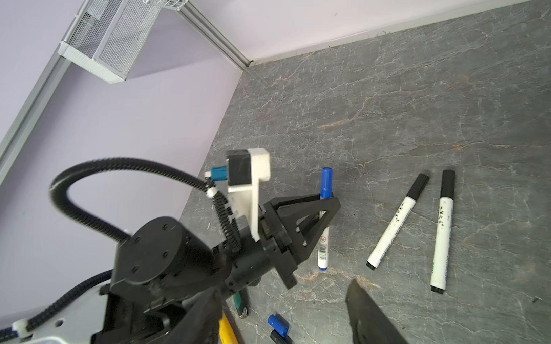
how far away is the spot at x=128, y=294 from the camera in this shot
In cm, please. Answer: 20.5
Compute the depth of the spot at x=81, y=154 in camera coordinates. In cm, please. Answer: 58.0
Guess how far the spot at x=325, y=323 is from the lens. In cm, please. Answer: 32.4
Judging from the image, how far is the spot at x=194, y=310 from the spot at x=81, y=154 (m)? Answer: 0.678
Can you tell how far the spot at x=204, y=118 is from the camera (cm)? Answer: 75.8
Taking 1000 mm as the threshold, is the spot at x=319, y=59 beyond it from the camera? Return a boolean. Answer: False
